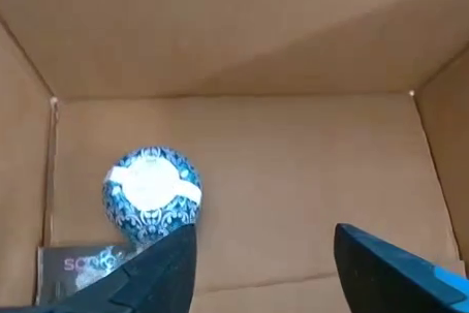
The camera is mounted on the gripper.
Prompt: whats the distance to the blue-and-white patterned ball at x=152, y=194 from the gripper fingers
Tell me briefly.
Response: Roughly 107 millimetres.

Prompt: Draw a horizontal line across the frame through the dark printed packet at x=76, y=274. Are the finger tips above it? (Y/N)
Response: Y.

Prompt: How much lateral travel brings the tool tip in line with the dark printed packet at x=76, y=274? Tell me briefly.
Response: Estimate: 119 millimetres to the left.

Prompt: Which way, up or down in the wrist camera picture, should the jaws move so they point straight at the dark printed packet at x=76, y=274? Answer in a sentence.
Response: That's a move down.

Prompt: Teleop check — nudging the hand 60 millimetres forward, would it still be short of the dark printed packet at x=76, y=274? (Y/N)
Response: Y.

